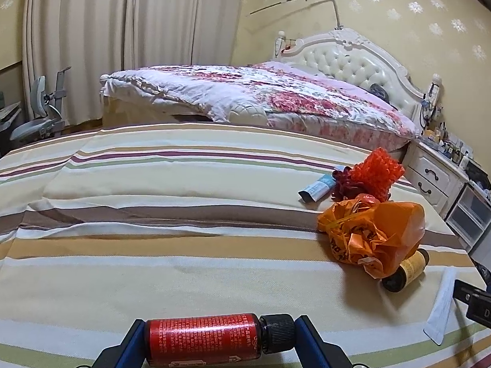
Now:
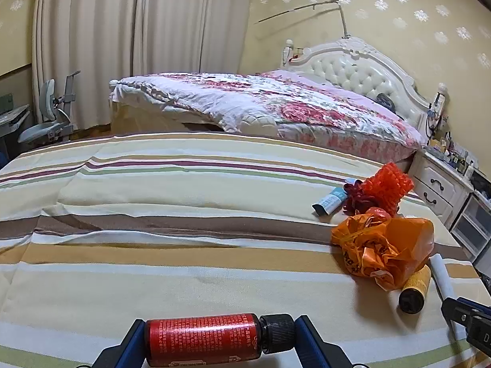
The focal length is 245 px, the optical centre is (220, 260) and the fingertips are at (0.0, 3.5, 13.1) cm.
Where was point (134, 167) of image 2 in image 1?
[119, 159]
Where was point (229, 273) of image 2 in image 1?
[210, 262]
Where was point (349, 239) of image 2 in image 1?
[335, 225]
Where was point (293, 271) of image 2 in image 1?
[276, 259]
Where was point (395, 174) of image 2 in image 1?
[384, 160]
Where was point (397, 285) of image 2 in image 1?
[386, 272]
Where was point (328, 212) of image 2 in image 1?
[315, 199]
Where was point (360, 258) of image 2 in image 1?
[347, 245]
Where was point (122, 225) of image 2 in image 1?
[104, 217]
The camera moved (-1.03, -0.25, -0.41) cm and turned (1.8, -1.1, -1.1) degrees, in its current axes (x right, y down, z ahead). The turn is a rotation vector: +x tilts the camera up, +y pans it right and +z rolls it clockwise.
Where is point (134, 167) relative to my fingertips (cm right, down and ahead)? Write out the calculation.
In image 1: (119, 159)
Lens distortion: too large to triangulate
Depth by eye: about 27.4 cm
Right of the camera: about -10.7 cm
Down from the camera: about -11.6 cm
From the fingertips = (right, down, depth) - fingertips = (-10.7, -11.6, 27.4) - (0.0, 3.5, 13.1) = (-10.7, -15.1, 14.3) cm
Between the fingers? no
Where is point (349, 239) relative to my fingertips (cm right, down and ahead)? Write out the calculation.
In image 1: (335, 225)
Lens distortion: too large to triangulate
Depth by eye: about 17.4 cm
Right of the camera: about 10.1 cm
Down from the camera: about -1.7 cm
From the fingertips = (right, down, depth) - fingertips = (10.1, -1.7, 17.4) - (0.0, 3.5, 13.1) = (10.1, -5.2, 4.3) cm
Between the fingers? no
